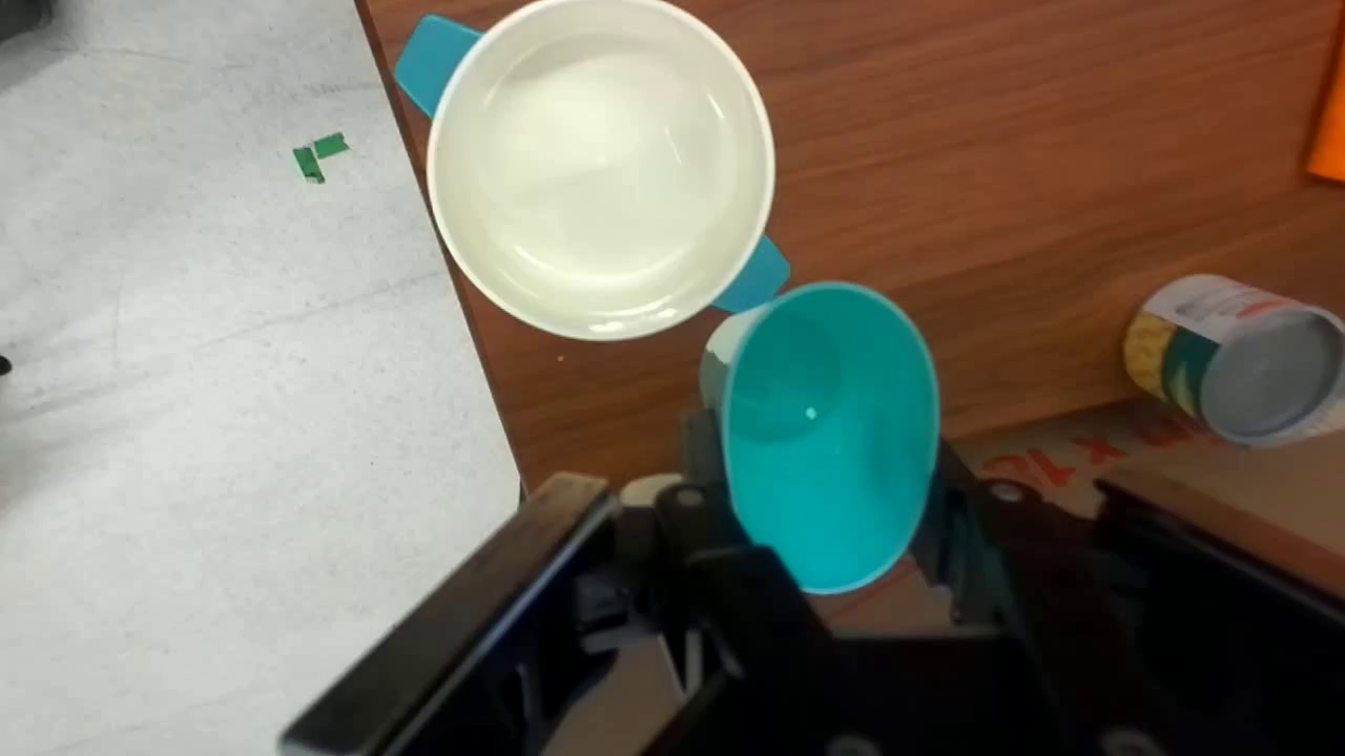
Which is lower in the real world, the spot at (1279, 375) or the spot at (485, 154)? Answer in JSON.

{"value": "spot at (485, 154)"}

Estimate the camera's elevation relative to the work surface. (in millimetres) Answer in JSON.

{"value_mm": 343}

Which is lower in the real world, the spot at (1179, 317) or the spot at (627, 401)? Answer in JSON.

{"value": "spot at (627, 401)"}

